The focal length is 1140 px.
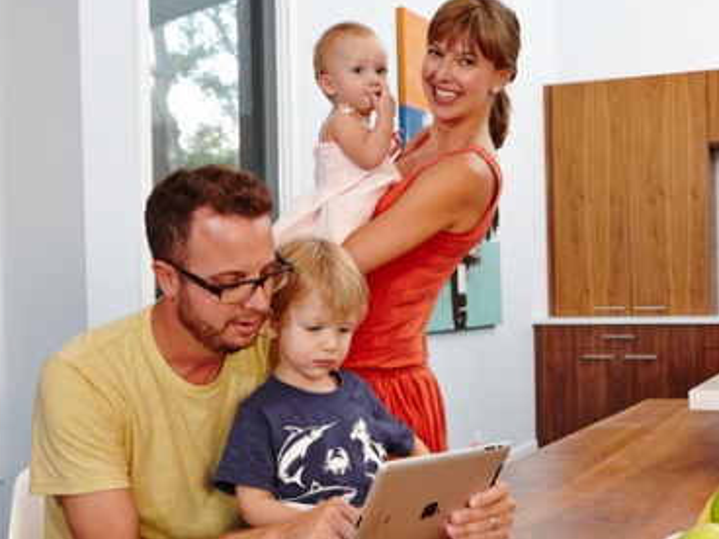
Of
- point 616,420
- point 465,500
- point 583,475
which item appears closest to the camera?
point 465,500

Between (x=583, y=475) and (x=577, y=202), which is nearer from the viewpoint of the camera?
(x=583, y=475)

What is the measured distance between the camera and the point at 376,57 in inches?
98.6

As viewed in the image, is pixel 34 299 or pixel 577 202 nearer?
pixel 34 299

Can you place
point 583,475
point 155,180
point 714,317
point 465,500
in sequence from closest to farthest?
point 465,500
point 583,475
point 155,180
point 714,317

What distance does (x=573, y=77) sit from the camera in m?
6.47

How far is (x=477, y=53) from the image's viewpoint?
1.85 m

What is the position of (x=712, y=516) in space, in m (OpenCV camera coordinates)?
(0.34, 0.24, 1.09)

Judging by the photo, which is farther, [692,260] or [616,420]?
[692,260]

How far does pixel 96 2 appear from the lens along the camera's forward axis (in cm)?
311

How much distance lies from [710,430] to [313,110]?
1.98 meters

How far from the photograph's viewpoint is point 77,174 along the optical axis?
3.04 metres

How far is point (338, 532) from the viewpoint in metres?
1.38

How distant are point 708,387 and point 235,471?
1080mm

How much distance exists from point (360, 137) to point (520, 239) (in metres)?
3.71

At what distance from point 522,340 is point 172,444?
445 cm

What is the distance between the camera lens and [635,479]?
198 cm

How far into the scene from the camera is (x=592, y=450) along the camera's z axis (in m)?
2.32

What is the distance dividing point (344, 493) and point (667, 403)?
180cm

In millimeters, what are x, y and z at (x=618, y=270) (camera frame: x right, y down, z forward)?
(1382, 5, 6055)

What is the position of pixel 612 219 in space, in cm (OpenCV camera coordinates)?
(135, -27, 606)

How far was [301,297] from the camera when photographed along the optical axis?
5.42ft

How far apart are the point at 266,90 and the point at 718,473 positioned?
91.5 inches
